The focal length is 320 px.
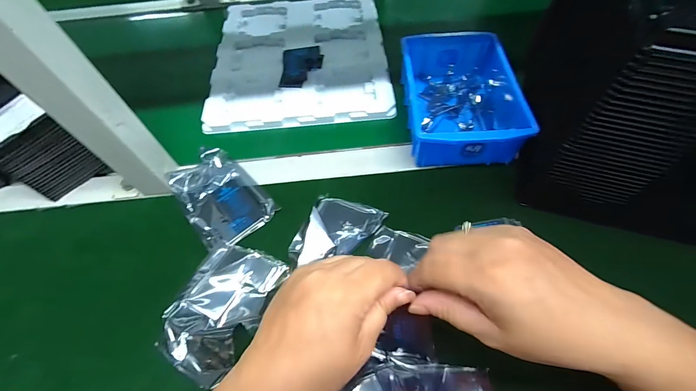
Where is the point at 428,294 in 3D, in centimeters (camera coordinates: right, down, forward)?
(5.3, 6.6, 21.0)

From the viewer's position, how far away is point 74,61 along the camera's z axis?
10.80 inches

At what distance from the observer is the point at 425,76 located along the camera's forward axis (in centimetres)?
48.5

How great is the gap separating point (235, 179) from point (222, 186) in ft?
0.06

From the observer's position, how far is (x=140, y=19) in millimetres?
645

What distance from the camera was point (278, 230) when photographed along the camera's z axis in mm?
364

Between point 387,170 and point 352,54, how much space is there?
0.24m

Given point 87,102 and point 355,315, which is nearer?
point 355,315

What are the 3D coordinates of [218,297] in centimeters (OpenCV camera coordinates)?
(-13.1, 10.4, 32.3)

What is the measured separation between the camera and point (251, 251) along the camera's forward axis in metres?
0.35

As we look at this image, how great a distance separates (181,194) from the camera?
40.0 centimetres

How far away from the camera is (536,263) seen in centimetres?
17.3

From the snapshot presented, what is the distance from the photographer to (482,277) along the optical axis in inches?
6.80

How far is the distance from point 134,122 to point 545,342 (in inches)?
16.08

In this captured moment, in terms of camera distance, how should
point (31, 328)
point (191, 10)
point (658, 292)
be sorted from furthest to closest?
point (191, 10)
point (658, 292)
point (31, 328)

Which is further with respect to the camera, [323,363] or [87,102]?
[87,102]

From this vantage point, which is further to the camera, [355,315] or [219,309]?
[219,309]

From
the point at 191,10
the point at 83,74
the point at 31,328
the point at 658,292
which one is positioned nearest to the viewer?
the point at 83,74

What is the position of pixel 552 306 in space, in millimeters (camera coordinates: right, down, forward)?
(106, 58, 165)

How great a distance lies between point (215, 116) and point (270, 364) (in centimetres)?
38.3

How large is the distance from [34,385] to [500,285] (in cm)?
41.7

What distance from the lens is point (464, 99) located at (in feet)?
1.51

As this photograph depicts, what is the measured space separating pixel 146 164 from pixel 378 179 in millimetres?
271
